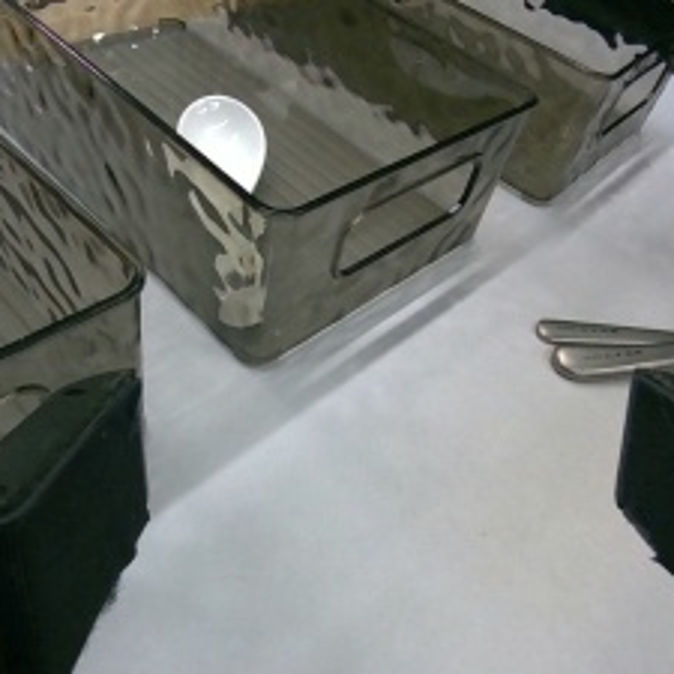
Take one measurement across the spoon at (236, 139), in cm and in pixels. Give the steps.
Actual size ≈ 4.6 cm
Edges: (192, 102), (263, 162)
Size in the image = √((263 − 192)² + (162 − 102)²) = 93 px
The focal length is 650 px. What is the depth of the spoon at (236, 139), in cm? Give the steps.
Depth = focal length × actual size ÷ size in the image = 650 × 4.6 ÷ 93 = 32.2 cm
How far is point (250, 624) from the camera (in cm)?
19.3
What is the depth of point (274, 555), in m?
0.21
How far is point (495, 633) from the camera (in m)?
0.20
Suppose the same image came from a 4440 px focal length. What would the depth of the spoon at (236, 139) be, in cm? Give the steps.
Depth = focal length × actual size ÷ size in the image = 4440 × 4.6 ÷ 93 = 219.6 cm
